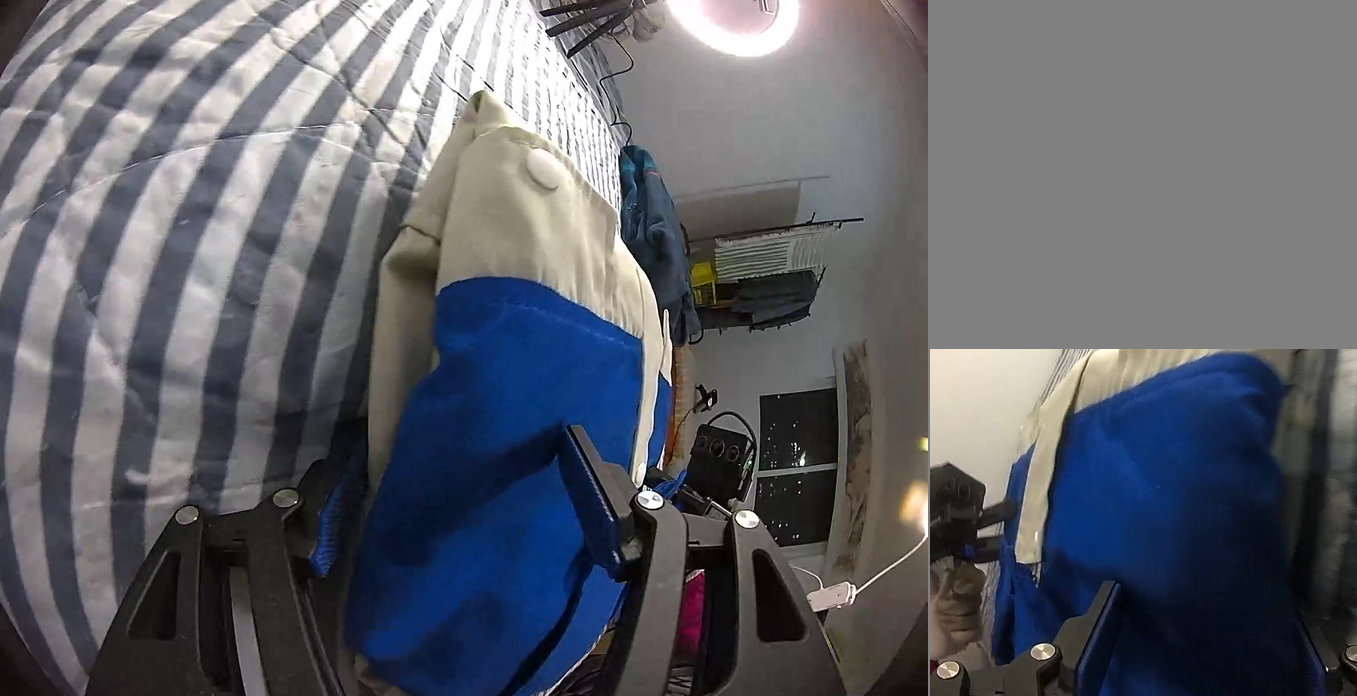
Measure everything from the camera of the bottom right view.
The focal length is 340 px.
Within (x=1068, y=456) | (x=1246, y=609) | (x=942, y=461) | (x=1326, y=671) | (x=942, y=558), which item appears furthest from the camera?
(x=942, y=461)

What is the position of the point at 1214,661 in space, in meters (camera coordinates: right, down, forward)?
(0.020, 0.043, 0.096)

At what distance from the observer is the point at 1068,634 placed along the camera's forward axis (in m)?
0.09

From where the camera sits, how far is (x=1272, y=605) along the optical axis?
3.62 inches

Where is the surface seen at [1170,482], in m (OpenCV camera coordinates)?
(0.008, -0.013, 0.107)

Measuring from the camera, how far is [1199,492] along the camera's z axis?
0.10 m

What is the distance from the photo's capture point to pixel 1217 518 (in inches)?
3.77

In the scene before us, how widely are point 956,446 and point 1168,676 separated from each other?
2.152ft

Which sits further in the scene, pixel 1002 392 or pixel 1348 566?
pixel 1002 392

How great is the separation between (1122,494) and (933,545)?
265 millimetres

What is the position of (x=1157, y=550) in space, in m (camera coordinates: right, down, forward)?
(0.004, 0.009, 0.106)

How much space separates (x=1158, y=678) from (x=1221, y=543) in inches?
2.00

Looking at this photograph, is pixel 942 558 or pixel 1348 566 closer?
pixel 1348 566

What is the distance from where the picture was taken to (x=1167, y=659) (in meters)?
0.10

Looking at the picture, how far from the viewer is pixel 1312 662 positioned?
0.250ft

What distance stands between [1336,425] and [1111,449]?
98mm

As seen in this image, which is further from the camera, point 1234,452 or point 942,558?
point 942,558

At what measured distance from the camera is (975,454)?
2.033 feet

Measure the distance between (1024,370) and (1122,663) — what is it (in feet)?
2.25

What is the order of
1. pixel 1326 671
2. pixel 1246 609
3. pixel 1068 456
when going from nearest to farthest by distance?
1. pixel 1326 671
2. pixel 1246 609
3. pixel 1068 456

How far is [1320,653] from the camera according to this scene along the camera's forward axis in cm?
7.5

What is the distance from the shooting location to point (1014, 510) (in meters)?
0.29

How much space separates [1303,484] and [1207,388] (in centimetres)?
5.8
